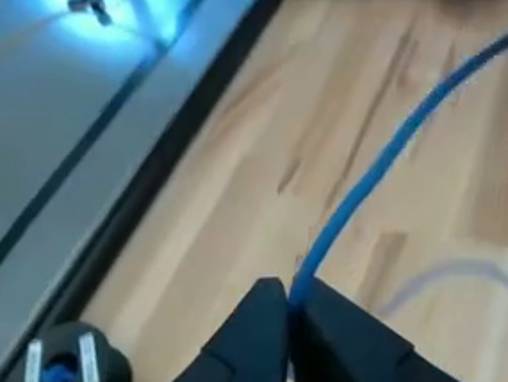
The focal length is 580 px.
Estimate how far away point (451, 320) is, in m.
0.333
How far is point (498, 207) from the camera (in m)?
0.370
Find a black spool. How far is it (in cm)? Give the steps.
Location: (73, 347)
Opposite edges: (16, 369), (131, 369)
Size in the image = 131 - 16 = 115 px
Physical size: about 7.1 cm
Distance from the camera = focal length * physical size / size in the image = 580 * 7.1 / 115 = 35.8 cm
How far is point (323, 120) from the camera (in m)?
0.472
